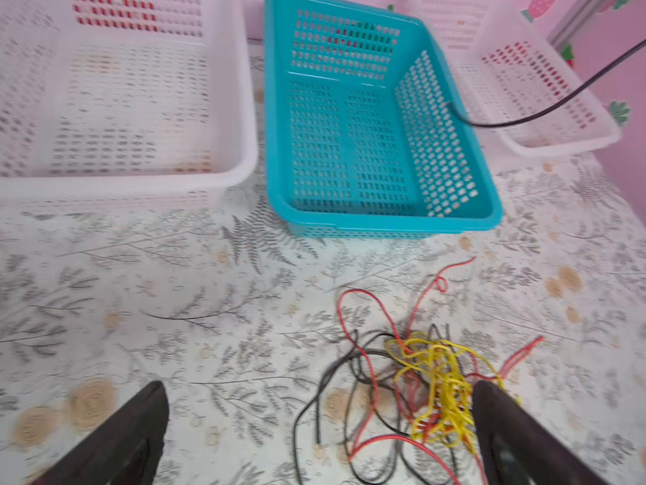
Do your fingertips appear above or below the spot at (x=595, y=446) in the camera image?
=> above
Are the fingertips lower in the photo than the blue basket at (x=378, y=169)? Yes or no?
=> yes
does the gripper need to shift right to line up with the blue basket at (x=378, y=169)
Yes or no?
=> yes
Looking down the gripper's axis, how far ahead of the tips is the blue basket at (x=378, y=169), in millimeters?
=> 393
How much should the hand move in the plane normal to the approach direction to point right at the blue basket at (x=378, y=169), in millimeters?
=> right: 89; down: 61
